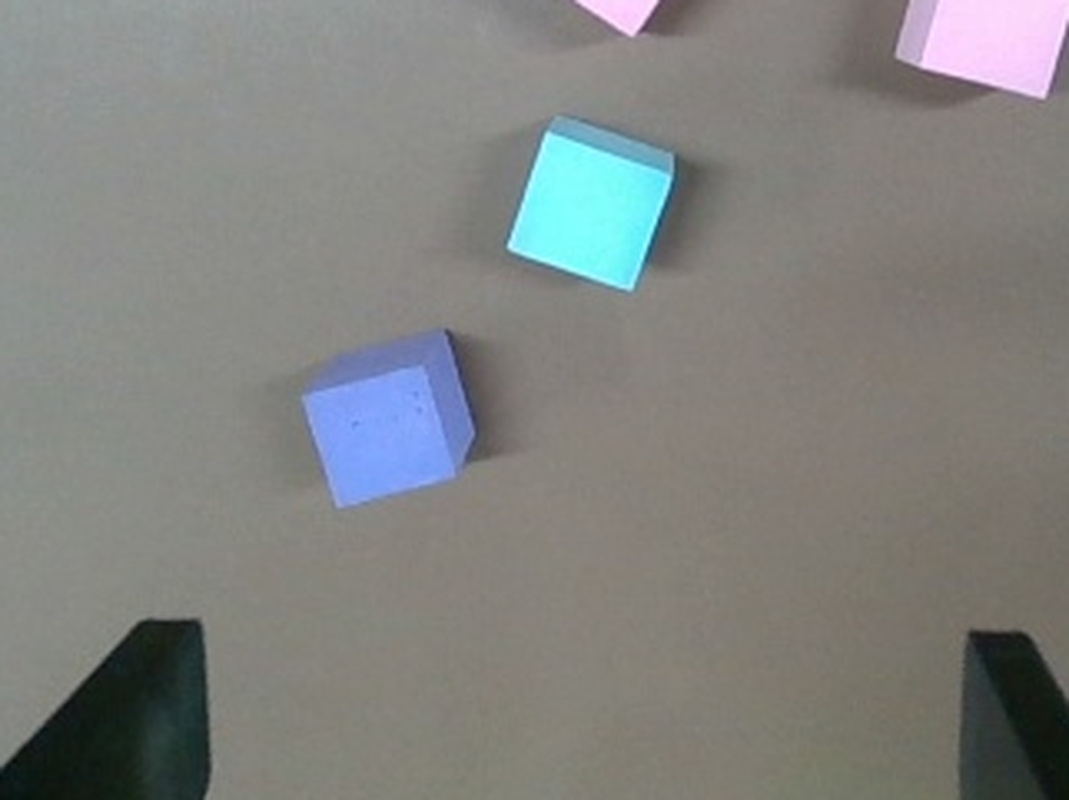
If the robot picked up the light blue block near (592,207), it would carry it to the purple cube near (386,419) by moving it to the left in the frame.
Considering only the image's vertical axis, the way the light blue block near (592,207) lies from the purple cube near (386,419) is up.
